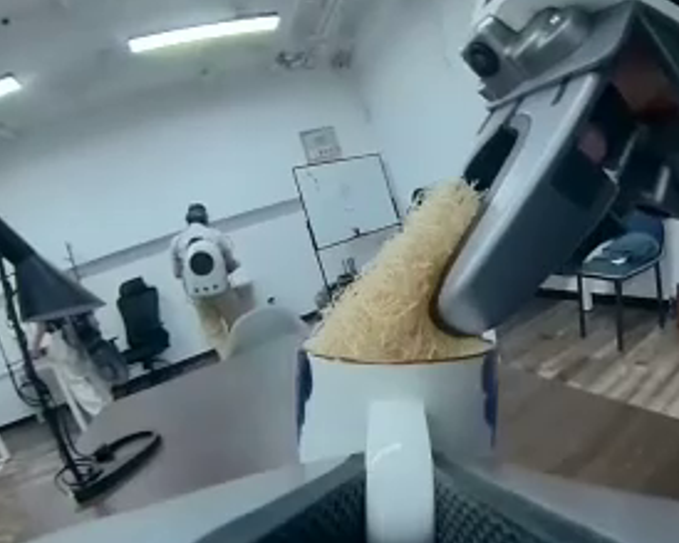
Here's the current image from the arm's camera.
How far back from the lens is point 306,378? 0.13m
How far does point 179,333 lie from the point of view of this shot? 4.09m
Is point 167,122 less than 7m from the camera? yes
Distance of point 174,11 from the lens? 3.01m
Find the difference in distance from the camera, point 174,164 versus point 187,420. 3.29m
